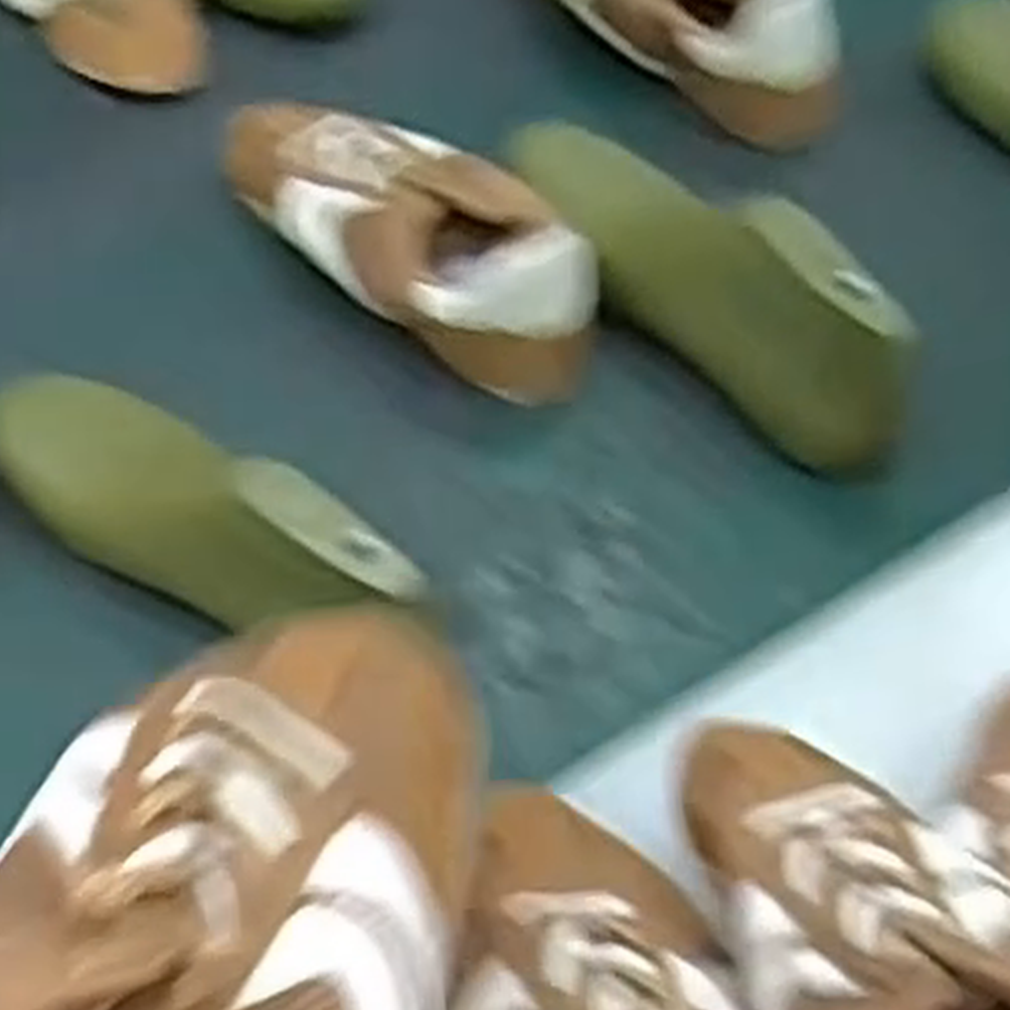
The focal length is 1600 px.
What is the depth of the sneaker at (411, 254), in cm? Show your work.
Opposite edges: (237, 111), (585, 362)
Physical size parallel to the image plane ≈ 22.6 cm
Size in the image = √((585 − 237)² + (362 − 111)²) = 429 px
Depth = focal length × physical size / size in the image = 1600 × 22.6 / 429 = 84.3 cm
